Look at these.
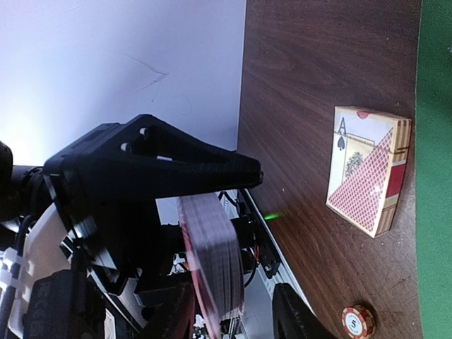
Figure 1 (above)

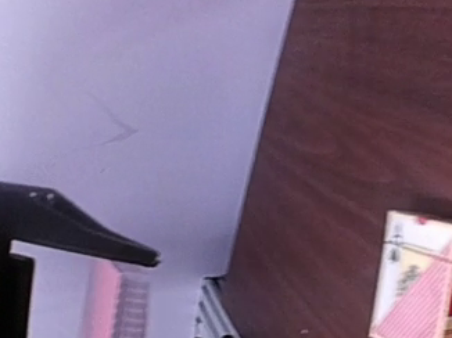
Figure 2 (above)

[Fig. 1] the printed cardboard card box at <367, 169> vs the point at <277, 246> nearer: The printed cardboard card box at <367, 169>.
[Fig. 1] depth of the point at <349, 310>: 189 mm.
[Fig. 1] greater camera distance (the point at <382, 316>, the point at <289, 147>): The point at <289, 147>.
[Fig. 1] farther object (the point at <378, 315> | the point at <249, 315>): The point at <249, 315>.
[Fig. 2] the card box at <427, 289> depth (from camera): 259 mm.
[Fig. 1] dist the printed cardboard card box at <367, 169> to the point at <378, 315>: 142 mm.
